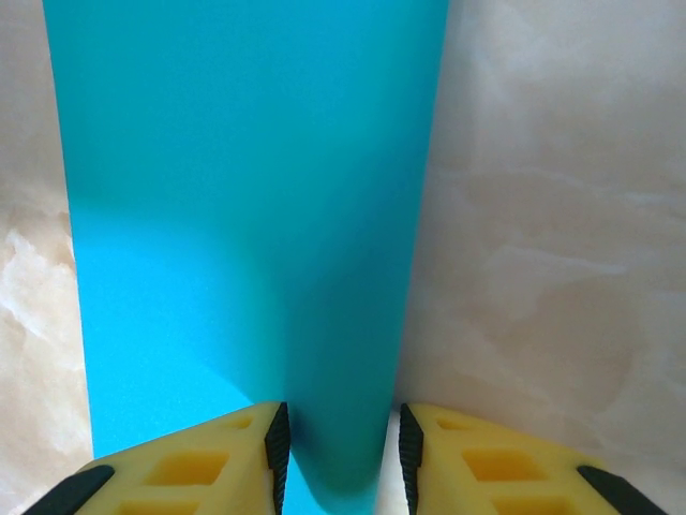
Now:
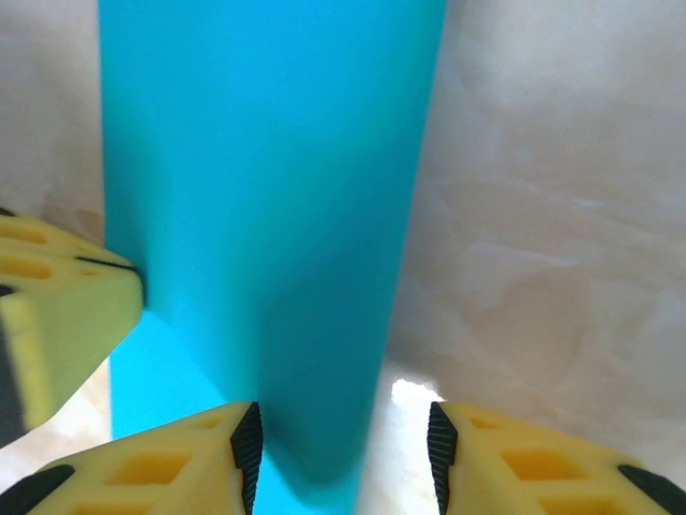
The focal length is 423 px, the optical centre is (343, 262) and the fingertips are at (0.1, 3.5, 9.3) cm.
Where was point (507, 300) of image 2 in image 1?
[541, 314]
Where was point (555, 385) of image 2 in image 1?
[600, 413]
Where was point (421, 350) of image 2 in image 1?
[441, 367]
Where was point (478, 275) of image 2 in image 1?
[506, 283]
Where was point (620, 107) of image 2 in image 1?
out of view
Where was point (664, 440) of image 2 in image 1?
out of view
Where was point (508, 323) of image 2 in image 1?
[542, 340]
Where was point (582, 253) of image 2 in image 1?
[633, 258]
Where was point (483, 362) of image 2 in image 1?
[514, 383]
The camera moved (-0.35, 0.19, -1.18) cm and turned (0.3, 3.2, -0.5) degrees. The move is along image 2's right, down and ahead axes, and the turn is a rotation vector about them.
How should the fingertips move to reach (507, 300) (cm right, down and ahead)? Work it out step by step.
Match in image 1: (541, 314)
Lens distortion: small
With the camera's turn undone = (541, 314) rotated by (-0.3, -3.2, 0.5) degrees = (513, 317)
Parallax in y = 317 − 300 = 17 px
Pixels from centre = 317 − 262 = 55 px
Depth = (focal length × move down − pixels from centre × move ahead) ÷ parallax = (423 × 0.19 − 55 × (-1.18)) ÷ 17 = (80.37 − (-64.9)) ÷ 17 = 145.27 ÷ 17 = 8.5 cm
Right of the camera = (x − centre x) × depth ÷ focal length = (507 − 343) × 8.5 ÷ 423 = 3.3 cm
Down from the camera = (y − centre y) × depth ÷ focal length = (300 − 262) × 8.5 ÷ 423 = 0.8 cm
Offset = (right, down, depth) − fingertips = (3.3, 0.8, 8.5) − (0.1, 3.5, 9.3) = (3.2, -2.7, -0.8) cm
Is that point where the fingertips would close? no
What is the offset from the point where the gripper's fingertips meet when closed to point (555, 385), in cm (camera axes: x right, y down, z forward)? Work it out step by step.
Match in image 1: (600, 413)
Lens distortion: small
With the camera's turn undone = (600, 413) rotated by (-0.3, -3.2, 0.5) degrees = (568, 413)
Parallax in y = 413 − 385 = 28 px
Pixels from centre = 413 − 262 = 151 px
Depth = (focal length × move down − pixels from centre × move ahead) ÷ parallax = (423 × 0.19 − 151 × (-1.18)) ÷ 28 = (80.37 − (-178.18)) ÷ 28 = 258.55 ÷ 28 = 9.2 cm
Right of the camera = (x − centre x) × depth ÷ focal length = (555 − 343) × 9.2 ÷ 423 = 4.6 cm
Down from the camera = (y − centre y) × depth ÷ focal length = (385 − 262) × 9.2 ÷ 423 = 2.7 cm
Offset = (right, down, depth) − fingertips = (4.6, 2.7, 9.2) − (0.1, 3.5, 9.3) = (4.5, -0.8, -0.1) cm
Is that point where the fingertips would close? maybe
